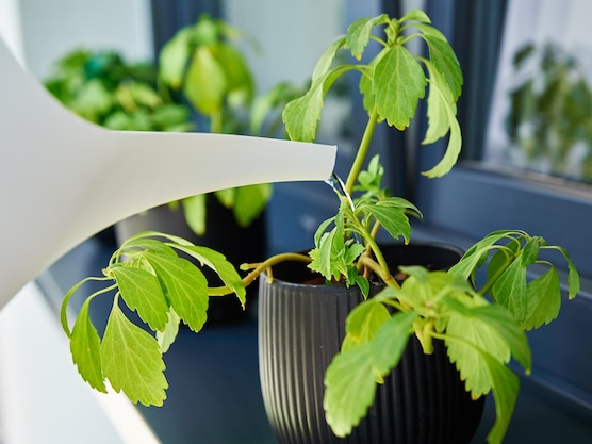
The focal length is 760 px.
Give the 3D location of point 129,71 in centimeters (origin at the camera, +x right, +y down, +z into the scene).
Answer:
(-30, -27, 139)

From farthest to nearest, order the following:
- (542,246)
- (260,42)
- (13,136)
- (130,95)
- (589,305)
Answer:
(260,42), (130,95), (589,305), (542,246), (13,136)

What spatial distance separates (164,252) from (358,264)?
0.42 feet

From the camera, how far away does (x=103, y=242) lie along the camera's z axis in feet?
4.32

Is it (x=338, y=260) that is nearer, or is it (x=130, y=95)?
(x=338, y=260)

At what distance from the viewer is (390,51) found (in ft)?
1.45

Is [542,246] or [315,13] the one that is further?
[315,13]

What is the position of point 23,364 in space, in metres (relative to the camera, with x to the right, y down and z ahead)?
(-0.40, 0.21, 1.11)

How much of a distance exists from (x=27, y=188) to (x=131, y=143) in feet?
0.21

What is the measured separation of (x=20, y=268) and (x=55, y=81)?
1023mm

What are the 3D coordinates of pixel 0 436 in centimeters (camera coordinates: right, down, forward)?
(-68, 50, 177)

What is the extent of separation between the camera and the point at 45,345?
96 cm

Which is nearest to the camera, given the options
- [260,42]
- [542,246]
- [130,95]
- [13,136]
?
[13,136]

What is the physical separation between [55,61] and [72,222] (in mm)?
1274

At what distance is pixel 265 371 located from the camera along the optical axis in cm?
54

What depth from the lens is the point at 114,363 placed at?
0.44 meters

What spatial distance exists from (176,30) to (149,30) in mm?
59

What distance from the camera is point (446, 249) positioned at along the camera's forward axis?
1.89ft

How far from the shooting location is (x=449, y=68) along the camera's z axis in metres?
0.46

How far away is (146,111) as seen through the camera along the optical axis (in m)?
1.17

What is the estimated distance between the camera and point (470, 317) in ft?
1.11

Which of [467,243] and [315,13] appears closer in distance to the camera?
[467,243]

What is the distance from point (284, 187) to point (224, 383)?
510 mm
